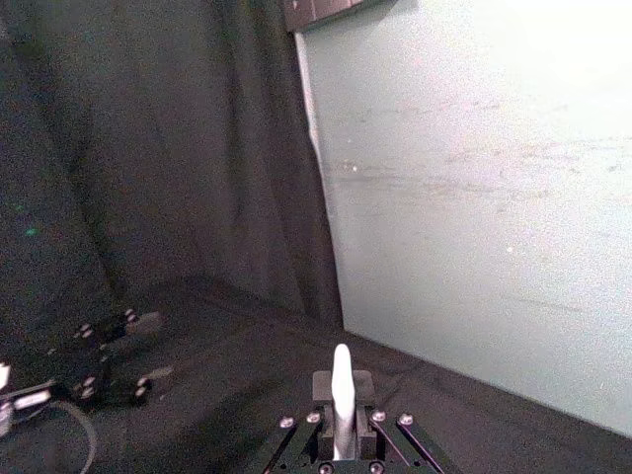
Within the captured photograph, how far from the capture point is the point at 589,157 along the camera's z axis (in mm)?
535

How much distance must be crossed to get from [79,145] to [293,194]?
0.420m

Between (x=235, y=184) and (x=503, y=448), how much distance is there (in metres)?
0.650

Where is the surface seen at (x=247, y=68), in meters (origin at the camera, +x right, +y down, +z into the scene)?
(-0.134, -0.333, 0.763)

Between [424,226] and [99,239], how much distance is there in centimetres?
61.2

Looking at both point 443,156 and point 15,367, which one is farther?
point 443,156

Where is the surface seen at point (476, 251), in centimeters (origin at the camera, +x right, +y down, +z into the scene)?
(29.2, 2.5, 70.4)

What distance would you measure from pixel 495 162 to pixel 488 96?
10.4cm

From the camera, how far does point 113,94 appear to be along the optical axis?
2.213ft

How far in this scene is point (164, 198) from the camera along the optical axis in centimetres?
76.0

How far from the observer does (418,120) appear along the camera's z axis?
0.687 m

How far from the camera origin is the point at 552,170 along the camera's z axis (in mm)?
572

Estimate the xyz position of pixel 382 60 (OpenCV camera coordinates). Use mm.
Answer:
(120, -316, 691)

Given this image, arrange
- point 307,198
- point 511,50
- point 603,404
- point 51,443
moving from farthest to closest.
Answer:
point 307,198 → point 603,404 → point 511,50 → point 51,443

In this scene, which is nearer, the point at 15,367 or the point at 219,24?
the point at 15,367

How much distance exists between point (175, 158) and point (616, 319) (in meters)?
0.802

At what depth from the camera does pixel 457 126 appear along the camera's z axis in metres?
0.643

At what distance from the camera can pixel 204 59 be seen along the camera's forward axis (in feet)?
2.410

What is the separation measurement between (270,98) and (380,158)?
26.0cm

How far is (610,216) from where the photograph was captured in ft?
1.781

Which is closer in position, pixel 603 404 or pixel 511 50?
pixel 511 50

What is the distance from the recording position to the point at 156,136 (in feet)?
2.388

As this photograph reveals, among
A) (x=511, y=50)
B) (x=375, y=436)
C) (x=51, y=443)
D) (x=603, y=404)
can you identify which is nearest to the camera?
(x=375, y=436)
